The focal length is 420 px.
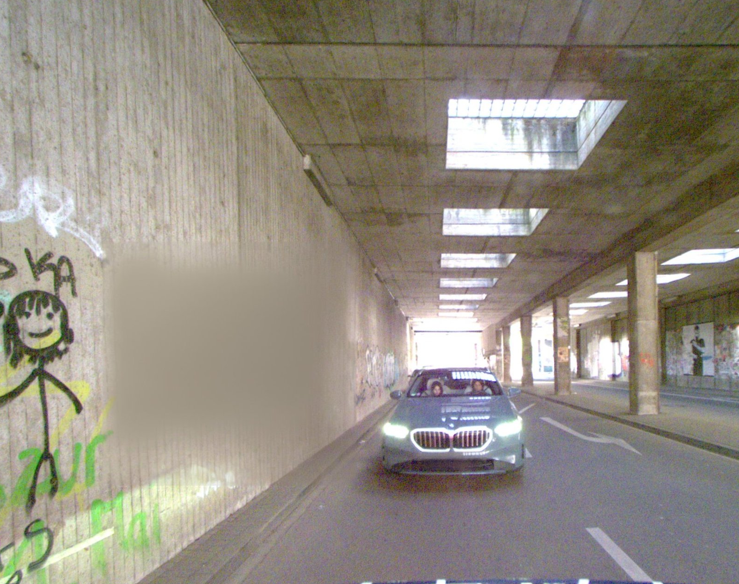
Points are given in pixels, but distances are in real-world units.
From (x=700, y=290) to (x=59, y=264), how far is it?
23.9 metres

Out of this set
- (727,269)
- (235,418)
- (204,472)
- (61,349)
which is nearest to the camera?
(61,349)

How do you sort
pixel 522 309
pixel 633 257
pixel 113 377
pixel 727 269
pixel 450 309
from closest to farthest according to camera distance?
pixel 113 377, pixel 633 257, pixel 727 269, pixel 522 309, pixel 450 309

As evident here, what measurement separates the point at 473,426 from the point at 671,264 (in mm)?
13001

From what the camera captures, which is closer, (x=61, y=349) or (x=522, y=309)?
(x=61, y=349)

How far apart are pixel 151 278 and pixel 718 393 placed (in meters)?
21.4

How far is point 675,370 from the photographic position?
68.3 feet

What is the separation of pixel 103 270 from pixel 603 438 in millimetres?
8662

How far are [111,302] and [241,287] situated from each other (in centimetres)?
184

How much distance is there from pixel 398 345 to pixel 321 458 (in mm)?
15594

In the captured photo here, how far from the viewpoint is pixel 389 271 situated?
49.9 feet

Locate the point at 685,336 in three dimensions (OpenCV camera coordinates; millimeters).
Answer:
(16892, 2175, 20078)

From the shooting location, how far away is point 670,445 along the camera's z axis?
21.9 ft

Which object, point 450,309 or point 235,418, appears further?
point 450,309

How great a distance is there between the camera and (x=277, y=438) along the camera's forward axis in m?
5.51

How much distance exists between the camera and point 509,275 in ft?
50.0

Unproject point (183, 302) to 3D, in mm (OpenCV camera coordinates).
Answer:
(-1515, 124, 3914)

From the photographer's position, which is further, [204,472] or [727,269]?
[727,269]

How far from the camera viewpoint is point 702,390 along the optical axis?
1772 centimetres

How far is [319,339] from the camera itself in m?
7.91

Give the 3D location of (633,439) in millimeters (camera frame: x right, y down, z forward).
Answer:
(5317, 2886, 7395)

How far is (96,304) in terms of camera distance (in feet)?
9.85

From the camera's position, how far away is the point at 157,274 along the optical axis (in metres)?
3.65
